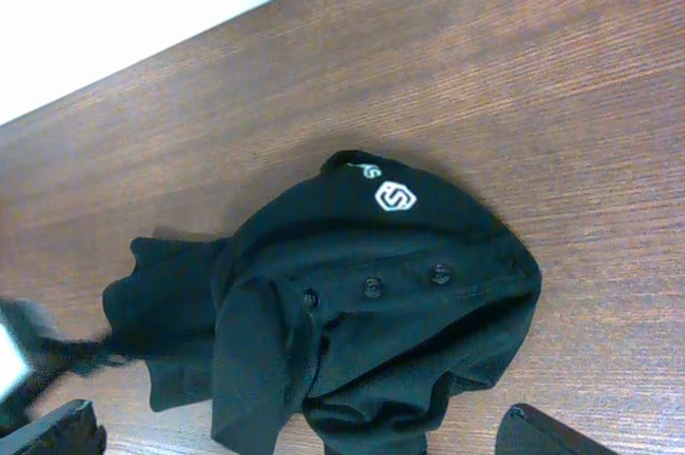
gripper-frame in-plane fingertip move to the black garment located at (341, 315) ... right by 3 cm; down by 9 cm
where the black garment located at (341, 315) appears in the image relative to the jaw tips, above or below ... above
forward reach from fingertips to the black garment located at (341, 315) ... 18 cm
